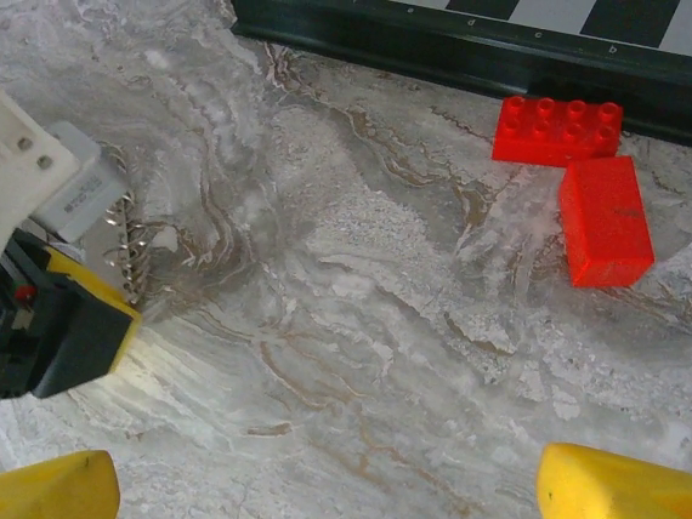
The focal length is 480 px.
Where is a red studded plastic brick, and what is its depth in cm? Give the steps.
Position in the image: (557, 127)
Endpoints: (555, 166), (559, 102)
Size in the image = √((559 − 555)² + (166 − 102)²) = 64 px
True size ≈ 3.6 cm
Distance from the camera = focal length × true size / size in the image = 480 × 3.6 / 64 = 27.0 cm
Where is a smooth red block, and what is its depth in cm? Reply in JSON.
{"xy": [606, 218], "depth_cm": 22.6}
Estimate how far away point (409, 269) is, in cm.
27.1
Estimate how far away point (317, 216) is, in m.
0.298
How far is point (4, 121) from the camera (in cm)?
18.4
